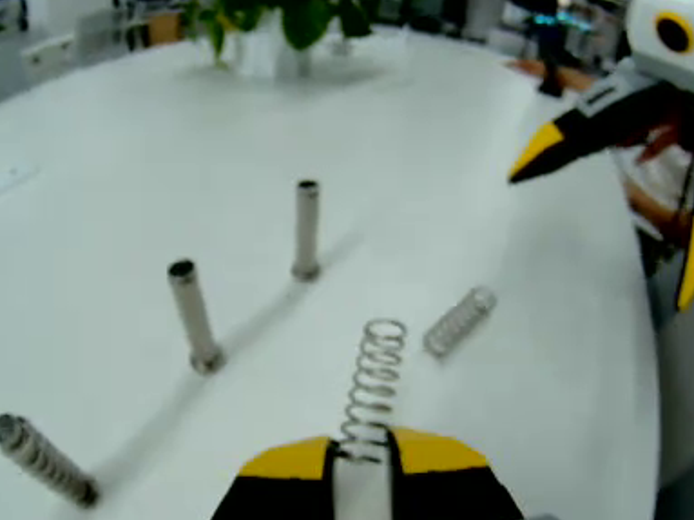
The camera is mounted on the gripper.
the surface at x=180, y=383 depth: 0.158m
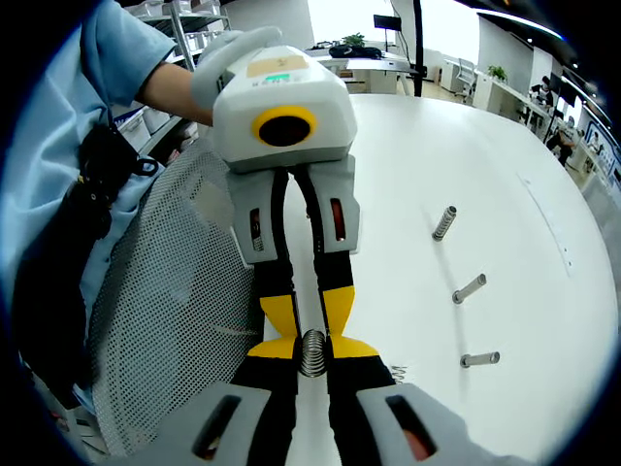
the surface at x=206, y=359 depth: 0.166m
